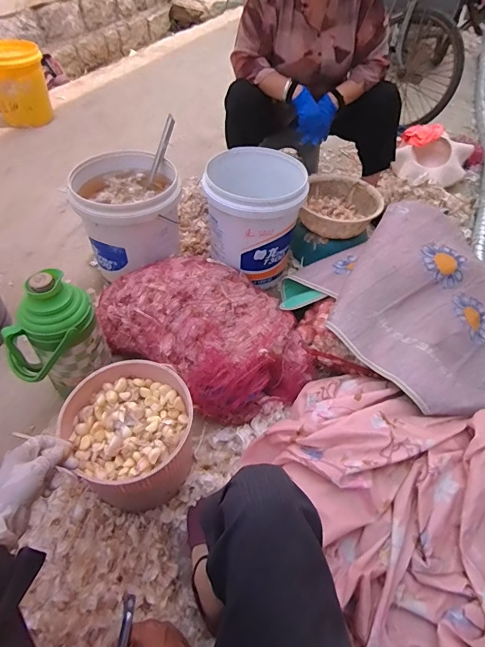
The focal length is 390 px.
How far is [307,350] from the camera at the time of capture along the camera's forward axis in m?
1.10

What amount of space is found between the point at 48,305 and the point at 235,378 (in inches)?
17.82

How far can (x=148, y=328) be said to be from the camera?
1031mm

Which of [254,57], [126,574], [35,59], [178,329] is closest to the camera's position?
[126,574]

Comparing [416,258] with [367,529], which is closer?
[367,529]

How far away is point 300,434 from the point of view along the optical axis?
2.747 ft

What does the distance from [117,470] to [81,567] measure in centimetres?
18.8

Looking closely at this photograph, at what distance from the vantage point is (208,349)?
1.05 m

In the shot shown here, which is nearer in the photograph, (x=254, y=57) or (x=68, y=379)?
(x=68, y=379)

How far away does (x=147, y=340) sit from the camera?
102.7 cm

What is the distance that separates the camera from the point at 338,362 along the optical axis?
1.05 metres

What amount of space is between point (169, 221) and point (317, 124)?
661 mm

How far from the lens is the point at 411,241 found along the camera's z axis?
3.571ft

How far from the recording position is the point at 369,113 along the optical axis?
1505mm

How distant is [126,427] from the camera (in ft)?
2.56

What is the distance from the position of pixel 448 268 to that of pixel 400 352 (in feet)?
1.16

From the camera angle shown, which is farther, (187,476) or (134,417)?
(187,476)

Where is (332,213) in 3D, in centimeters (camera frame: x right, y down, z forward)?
(33.1, -40.6, 144.1)

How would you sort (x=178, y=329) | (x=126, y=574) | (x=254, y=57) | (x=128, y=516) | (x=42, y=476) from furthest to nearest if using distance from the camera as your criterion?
(x=254, y=57) → (x=178, y=329) → (x=128, y=516) → (x=126, y=574) → (x=42, y=476)

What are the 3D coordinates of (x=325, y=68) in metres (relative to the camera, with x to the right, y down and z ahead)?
(0.286, -0.877, 1.343)

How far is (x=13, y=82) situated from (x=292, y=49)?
52.11 inches

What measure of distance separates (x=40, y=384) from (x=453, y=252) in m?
1.22

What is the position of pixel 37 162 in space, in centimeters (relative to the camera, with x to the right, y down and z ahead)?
(-90.2, -70.6, 171.3)
